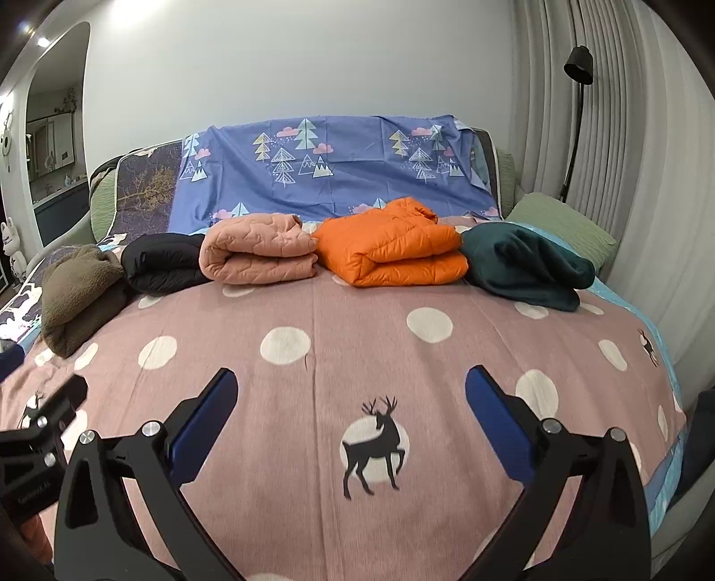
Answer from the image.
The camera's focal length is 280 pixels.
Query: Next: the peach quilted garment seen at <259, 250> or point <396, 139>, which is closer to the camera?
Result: the peach quilted garment seen at <259, 250>
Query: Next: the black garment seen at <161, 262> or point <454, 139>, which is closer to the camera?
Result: the black garment seen at <161, 262>
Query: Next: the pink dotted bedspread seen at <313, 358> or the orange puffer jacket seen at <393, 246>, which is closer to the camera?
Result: the pink dotted bedspread
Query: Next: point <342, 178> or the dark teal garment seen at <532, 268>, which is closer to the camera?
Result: the dark teal garment seen at <532, 268>
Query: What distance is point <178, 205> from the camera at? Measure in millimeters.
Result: 992 mm
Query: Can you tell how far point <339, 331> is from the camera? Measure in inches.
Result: 15.0 in
